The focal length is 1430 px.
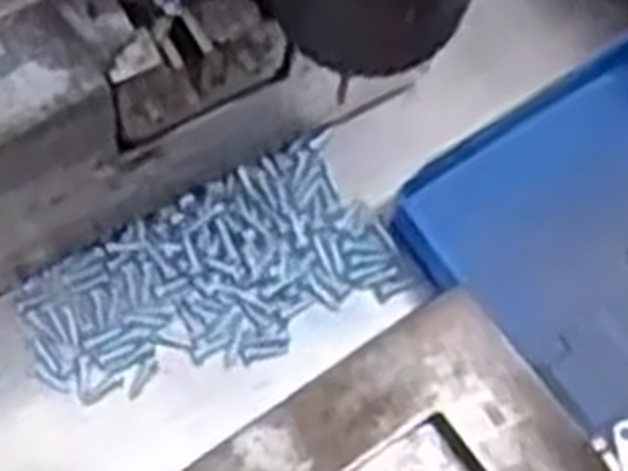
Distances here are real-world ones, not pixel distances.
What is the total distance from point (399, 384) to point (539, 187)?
63 mm

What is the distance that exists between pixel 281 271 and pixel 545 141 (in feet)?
0.21

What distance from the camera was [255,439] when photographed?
0.27 m

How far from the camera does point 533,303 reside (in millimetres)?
312

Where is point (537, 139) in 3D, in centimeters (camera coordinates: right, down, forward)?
(4.8, -2.1, 32.0)

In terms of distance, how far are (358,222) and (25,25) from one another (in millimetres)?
101

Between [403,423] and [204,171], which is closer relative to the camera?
[403,423]

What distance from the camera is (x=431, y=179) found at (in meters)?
0.31

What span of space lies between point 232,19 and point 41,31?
3.5 centimetres

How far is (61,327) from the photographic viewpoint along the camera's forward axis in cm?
30.2

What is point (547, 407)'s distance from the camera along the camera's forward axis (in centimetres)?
28.5

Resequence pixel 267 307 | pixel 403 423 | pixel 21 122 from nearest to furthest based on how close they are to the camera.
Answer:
pixel 21 122 < pixel 403 423 < pixel 267 307

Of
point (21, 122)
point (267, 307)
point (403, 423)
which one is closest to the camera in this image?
point (21, 122)

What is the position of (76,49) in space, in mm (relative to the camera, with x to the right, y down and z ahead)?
(-40, -32, 241)

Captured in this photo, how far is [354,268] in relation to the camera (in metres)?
0.32

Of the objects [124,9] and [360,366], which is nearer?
[124,9]

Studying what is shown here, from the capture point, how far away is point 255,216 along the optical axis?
0.31 m

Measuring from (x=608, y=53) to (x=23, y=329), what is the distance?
0.14 meters

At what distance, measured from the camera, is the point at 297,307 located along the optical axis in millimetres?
311

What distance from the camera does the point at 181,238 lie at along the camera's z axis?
0.31 metres

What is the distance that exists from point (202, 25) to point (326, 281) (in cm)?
7.9

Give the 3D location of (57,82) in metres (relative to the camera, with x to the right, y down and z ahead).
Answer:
(-0.043, -0.026, 0.238)
